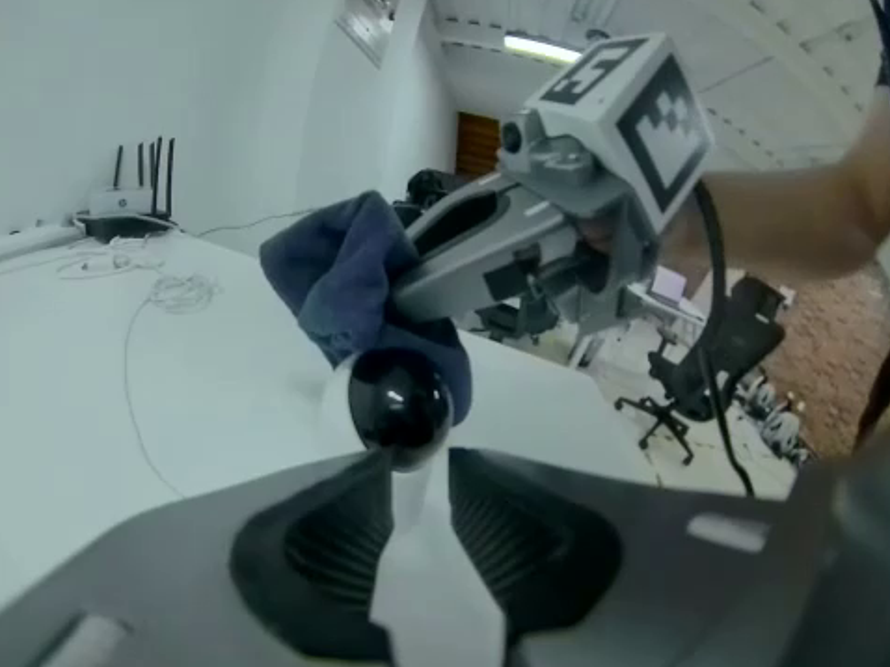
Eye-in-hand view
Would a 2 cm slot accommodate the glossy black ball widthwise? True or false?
false
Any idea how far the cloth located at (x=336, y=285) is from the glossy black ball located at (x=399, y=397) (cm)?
~5.3 cm
